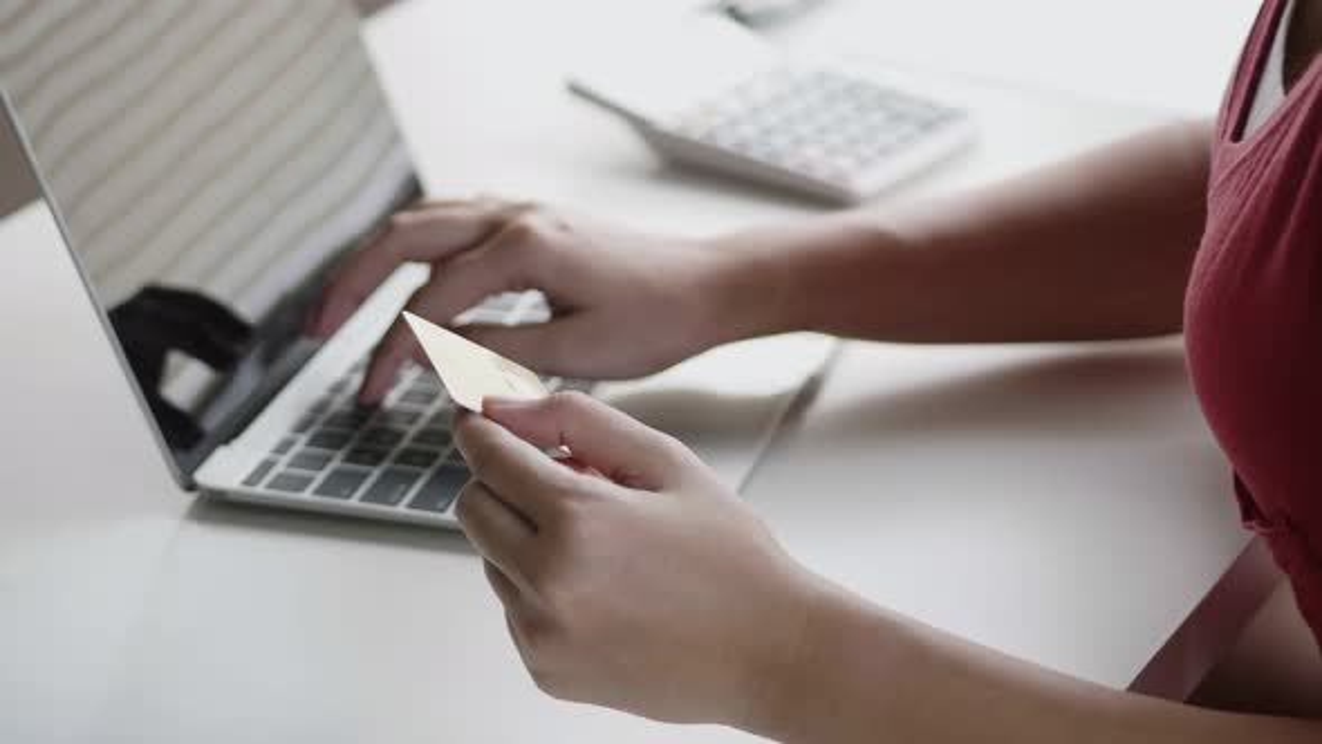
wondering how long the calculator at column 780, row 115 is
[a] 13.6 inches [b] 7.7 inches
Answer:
b
